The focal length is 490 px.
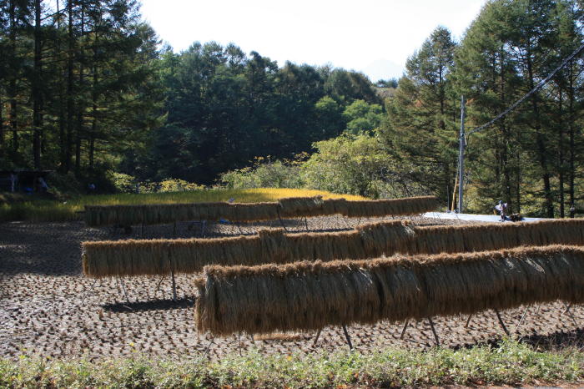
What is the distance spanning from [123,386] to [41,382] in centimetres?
85

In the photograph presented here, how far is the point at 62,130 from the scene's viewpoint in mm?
28281

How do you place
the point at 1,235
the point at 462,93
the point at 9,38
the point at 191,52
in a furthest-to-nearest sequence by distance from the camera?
the point at 191,52, the point at 462,93, the point at 9,38, the point at 1,235

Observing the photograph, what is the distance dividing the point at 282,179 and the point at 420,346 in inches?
1376

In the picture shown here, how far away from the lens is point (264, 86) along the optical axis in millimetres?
64938

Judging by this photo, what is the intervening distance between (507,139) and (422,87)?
38.0ft

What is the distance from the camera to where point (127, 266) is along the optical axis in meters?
9.87

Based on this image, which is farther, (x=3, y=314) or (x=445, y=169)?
(x=445, y=169)

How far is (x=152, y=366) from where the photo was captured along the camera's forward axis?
17.9ft

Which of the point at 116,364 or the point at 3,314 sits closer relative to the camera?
the point at 116,364

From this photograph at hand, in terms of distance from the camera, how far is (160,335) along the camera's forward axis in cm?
796

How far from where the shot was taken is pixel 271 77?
6638 centimetres

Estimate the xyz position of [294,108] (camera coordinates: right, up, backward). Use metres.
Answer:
(0.28, 11.41, -64.94)

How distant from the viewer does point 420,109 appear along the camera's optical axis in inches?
1640

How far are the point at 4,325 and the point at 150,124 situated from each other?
23357mm

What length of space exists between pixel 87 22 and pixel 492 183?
27.9 metres

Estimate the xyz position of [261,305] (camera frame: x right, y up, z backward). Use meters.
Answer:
(-0.42, -1.53, -6.68)

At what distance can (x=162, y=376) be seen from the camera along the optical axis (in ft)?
16.7

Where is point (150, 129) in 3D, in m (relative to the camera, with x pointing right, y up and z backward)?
(-9.17, 4.19, -31.56)

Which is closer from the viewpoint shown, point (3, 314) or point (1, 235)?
point (3, 314)

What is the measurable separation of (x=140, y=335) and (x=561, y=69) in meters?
29.9

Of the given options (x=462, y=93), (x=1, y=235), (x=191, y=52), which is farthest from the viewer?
(x=191, y=52)

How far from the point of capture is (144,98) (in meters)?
30.6
